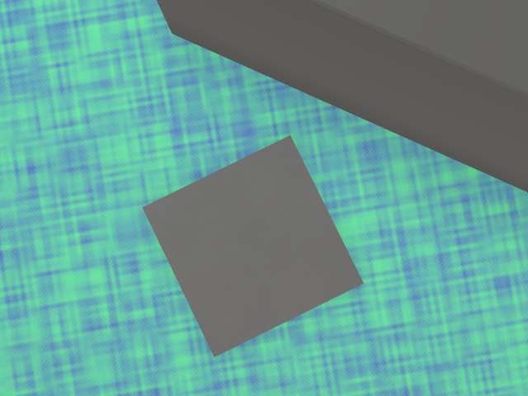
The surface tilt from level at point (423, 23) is 0 deg.
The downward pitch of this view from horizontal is 87 deg.
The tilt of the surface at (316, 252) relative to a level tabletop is 0 deg.
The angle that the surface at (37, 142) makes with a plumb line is 90 deg.
